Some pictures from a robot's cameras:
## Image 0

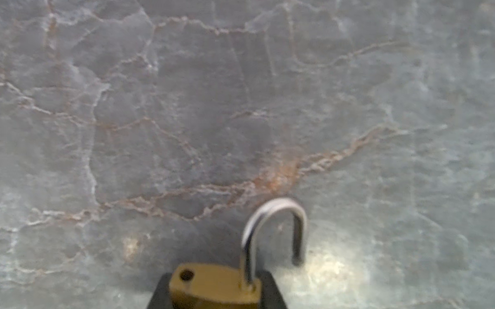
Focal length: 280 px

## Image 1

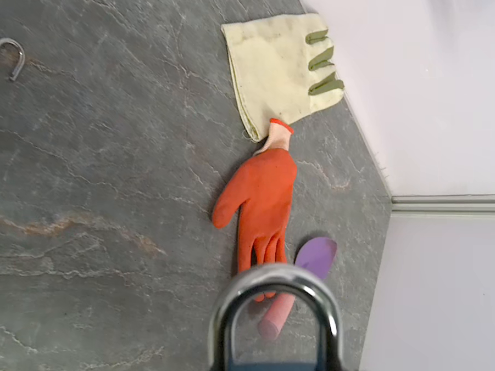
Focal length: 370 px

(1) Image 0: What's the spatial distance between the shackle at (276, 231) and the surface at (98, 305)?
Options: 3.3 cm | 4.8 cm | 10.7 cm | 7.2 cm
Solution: 7.2 cm
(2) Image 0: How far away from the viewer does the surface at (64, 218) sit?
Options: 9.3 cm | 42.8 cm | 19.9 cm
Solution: 9.3 cm
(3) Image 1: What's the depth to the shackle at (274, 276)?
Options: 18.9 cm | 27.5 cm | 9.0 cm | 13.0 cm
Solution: 9.0 cm
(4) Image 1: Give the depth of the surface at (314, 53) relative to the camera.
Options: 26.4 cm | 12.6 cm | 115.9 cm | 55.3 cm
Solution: 55.3 cm
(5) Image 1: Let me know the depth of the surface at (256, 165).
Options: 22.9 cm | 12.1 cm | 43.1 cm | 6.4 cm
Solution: 43.1 cm
